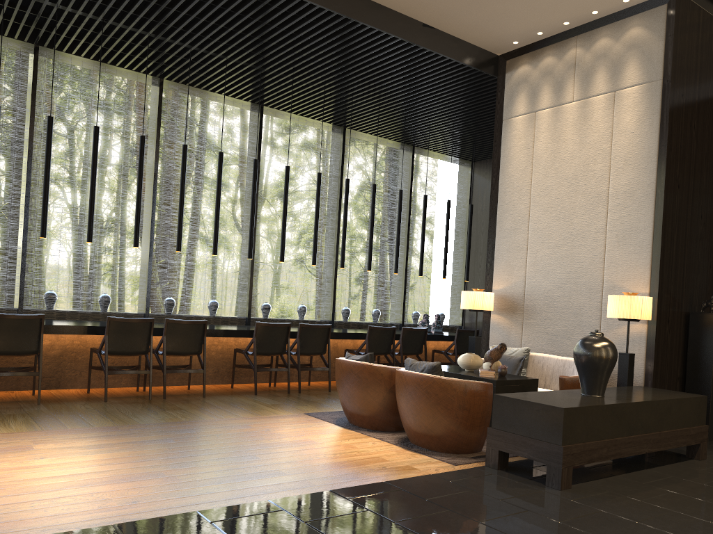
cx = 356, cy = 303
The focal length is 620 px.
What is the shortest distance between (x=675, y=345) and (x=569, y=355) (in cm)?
99

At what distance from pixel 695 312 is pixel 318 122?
243 inches

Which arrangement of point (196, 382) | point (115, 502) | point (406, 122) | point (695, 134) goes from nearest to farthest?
point (115, 502)
point (695, 134)
point (196, 382)
point (406, 122)

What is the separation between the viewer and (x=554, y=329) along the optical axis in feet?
21.7

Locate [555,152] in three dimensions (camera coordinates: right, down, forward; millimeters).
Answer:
(2172, -1644, 6710)

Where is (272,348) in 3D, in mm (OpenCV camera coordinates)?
(-974, 518, 7157)

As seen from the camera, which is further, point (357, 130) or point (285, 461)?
point (357, 130)

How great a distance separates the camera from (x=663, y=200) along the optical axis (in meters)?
5.70

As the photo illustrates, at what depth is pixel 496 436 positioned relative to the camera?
4.27 meters

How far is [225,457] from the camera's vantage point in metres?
4.19

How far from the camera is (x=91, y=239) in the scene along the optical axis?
665cm

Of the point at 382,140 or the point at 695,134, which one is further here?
the point at 382,140

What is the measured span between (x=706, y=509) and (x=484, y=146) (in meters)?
7.99

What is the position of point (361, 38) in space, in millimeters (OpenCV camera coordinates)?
(48, -2833, 6584)

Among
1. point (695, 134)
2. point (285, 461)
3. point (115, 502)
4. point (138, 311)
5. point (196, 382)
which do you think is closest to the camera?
point (115, 502)

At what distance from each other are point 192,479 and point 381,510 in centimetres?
116

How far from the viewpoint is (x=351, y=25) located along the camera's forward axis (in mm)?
6340

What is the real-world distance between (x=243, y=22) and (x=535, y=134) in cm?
341

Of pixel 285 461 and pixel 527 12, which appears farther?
pixel 527 12

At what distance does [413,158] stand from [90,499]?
882 centimetres

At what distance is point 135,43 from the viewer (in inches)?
282

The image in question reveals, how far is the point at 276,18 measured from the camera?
20.8 feet

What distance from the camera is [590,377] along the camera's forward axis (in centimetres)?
451
